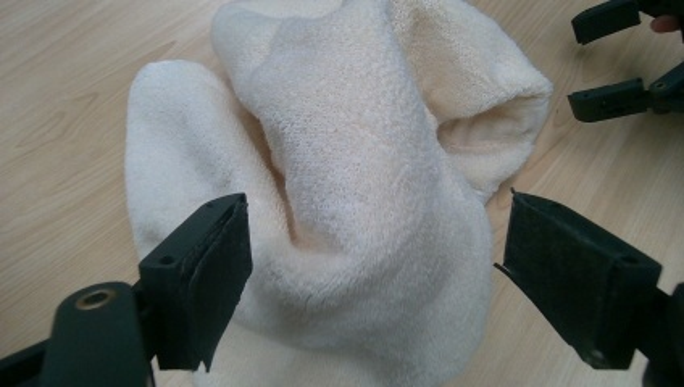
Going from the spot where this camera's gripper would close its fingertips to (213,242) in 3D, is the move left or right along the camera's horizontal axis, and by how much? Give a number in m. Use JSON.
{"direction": "left", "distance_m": 0.038}

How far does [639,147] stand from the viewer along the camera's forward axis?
25.4cm

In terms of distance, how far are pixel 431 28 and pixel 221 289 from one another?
0.167m

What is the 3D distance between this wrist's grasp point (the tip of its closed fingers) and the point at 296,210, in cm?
2.8

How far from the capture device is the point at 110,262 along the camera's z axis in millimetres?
202

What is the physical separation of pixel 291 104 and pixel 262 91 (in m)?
0.018

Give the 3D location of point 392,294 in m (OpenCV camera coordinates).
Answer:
(0.017, 0.034, 0.115)

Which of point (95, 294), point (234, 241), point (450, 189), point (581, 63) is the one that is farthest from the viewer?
point (581, 63)

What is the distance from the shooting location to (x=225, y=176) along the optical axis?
0.162 meters

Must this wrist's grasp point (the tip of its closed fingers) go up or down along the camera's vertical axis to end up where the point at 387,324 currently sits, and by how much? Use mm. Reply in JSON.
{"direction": "down", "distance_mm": 39}

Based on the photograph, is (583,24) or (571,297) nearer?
(571,297)

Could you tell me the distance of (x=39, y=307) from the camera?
0.625ft

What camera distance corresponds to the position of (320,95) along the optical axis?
127mm

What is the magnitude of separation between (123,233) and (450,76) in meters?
0.212

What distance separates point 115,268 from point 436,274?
0.183 m

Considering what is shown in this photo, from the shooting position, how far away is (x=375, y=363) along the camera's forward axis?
0.136m

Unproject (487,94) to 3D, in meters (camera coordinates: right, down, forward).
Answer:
(0.078, -0.052, 0.184)

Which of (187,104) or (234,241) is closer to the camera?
(234,241)

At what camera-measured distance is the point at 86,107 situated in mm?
247

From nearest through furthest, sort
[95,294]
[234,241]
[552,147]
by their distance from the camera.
[95,294], [234,241], [552,147]

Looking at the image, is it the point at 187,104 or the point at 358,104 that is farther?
the point at 187,104

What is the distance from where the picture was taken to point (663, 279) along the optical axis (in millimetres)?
212

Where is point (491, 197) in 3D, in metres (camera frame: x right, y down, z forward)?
(0.100, 0.003, 0.231)

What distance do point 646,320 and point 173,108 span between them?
0.210 m

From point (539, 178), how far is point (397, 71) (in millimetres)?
163

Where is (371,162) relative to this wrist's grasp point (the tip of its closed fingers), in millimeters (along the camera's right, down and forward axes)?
(0, -17, 4)

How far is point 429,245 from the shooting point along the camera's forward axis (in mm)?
119
